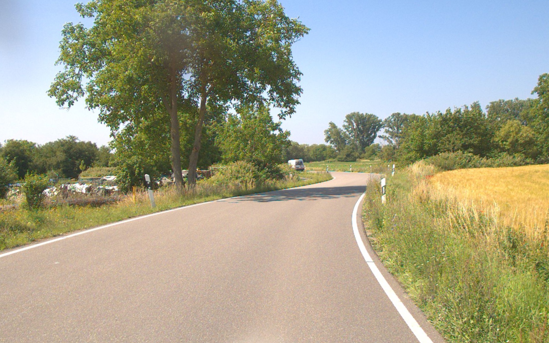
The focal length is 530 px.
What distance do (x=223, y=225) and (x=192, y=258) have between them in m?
4.32

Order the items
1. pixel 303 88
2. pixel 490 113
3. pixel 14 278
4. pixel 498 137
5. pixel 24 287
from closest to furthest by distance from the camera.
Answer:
pixel 24 287
pixel 14 278
pixel 303 88
pixel 498 137
pixel 490 113

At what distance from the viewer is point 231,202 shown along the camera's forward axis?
2023cm

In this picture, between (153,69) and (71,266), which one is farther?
(153,69)

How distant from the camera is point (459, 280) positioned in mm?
5124

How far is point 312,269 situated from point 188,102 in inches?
857

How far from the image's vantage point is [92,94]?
2429 cm

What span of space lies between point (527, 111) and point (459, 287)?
7776cm

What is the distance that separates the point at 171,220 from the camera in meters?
13.5

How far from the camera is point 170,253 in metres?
8.71

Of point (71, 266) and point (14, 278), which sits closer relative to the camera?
point (14, 278)

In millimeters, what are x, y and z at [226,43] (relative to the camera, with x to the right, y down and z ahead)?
(-2152, -5386, 23452)

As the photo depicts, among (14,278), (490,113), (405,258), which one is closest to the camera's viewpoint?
(14,278)

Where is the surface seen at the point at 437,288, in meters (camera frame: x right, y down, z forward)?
(1.83, 1.26, 5.99)

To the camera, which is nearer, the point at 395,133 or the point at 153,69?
the point at 153,69

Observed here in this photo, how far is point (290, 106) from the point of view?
30341mm

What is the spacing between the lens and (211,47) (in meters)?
23.9

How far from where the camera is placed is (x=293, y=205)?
1858cm

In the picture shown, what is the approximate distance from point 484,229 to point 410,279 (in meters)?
3.37

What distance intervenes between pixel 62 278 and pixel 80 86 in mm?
20842

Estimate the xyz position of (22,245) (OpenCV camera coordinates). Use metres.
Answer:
(-4.35, 1.22, 9.22)

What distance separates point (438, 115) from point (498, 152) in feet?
29.9

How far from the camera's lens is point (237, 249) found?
927cm
